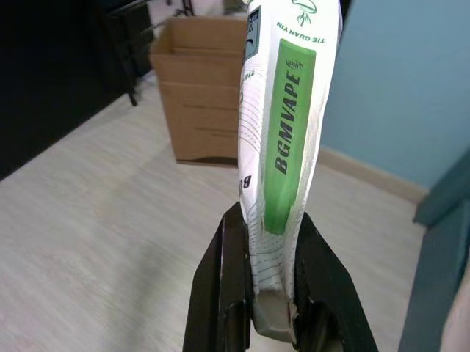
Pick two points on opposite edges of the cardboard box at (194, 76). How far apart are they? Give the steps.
Actual size ≈ 43.0 cm
Opposite edges: (189, 162), (199, 18)
Size in pixels = √((199 − 189)² + (162 − 18)²) = 144 px
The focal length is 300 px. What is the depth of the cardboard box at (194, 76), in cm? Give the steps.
Depth = focal length × actual size ÷ size in pixels = 300 × 43.0 ÷ 144 = 89.6 cm
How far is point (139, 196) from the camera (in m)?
0.977
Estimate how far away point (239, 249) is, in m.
0.069
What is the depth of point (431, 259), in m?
0.853
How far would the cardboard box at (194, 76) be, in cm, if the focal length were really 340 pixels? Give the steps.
Depth = focal length × actual size ÷ size in pixels = 340 × 43.0 ÷ 144 = 101.5 cm
